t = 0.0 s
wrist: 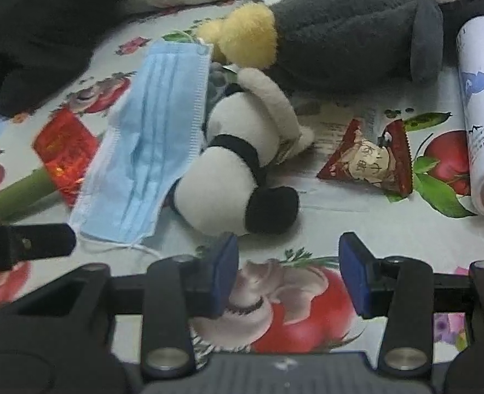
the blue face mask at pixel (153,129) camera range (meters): 0.326
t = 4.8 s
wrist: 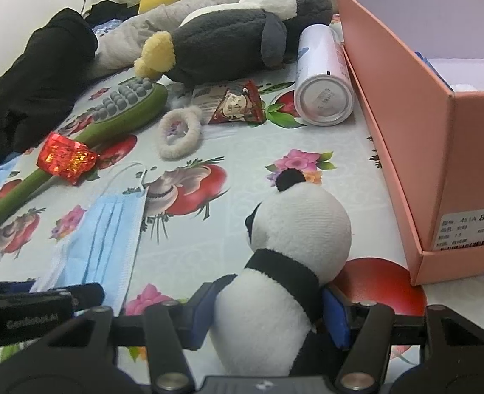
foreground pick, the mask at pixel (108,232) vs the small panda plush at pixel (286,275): small panda plush
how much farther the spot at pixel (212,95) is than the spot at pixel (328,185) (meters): 0.147
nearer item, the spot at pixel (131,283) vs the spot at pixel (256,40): spot at pixel (131,283)
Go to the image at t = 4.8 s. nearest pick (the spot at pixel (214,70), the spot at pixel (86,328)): spot at pixel (86,328)
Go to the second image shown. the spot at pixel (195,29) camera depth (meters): 0.332
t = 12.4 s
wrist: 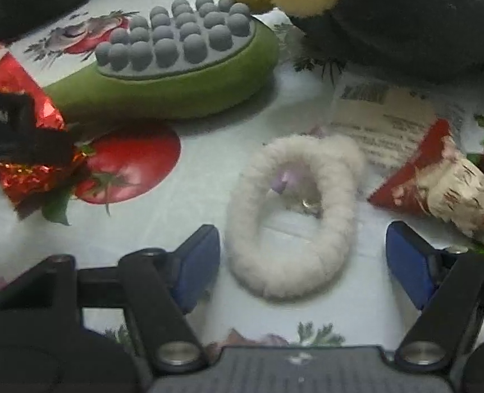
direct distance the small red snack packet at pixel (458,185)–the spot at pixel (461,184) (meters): 0.001
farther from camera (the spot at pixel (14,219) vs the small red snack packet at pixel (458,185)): spot at pixel (14,219)
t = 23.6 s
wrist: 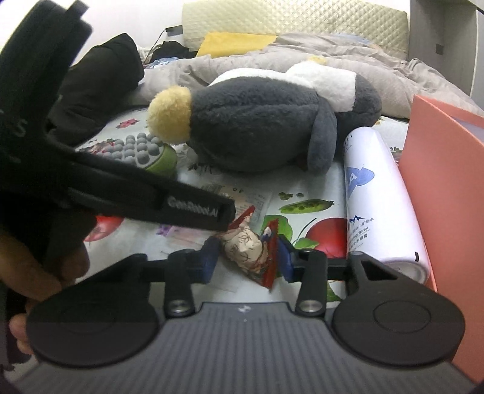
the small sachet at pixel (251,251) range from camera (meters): 0.137
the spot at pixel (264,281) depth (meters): 0.148
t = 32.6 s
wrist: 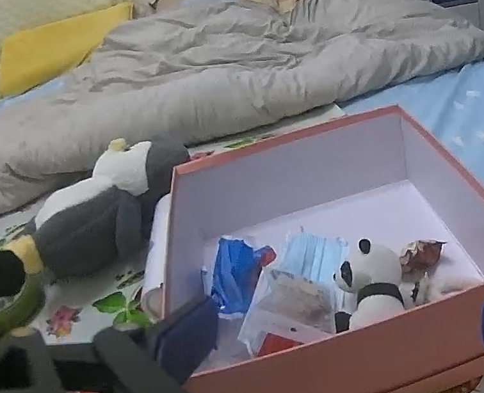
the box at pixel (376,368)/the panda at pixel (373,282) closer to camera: box
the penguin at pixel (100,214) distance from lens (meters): 0.613
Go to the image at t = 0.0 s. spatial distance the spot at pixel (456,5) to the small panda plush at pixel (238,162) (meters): 0.244
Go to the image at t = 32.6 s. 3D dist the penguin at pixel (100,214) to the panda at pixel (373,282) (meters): 0.371
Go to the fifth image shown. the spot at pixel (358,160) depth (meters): 0.611
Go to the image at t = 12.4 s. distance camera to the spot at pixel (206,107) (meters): 0.224
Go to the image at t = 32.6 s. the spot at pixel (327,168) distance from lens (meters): 0.614
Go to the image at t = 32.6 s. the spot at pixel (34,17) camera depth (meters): 1.881
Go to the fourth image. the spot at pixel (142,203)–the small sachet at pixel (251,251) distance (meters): 0.078
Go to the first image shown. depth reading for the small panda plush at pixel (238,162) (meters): 0.257
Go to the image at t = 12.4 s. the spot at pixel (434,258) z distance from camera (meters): 0.097
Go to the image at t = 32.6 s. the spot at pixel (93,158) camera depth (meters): 0.865
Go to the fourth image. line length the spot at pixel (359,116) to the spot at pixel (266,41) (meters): 1.417
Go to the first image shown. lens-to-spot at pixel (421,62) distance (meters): 0.279
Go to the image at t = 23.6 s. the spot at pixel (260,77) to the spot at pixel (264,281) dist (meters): 0.170
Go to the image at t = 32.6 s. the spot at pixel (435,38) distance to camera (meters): 0.914
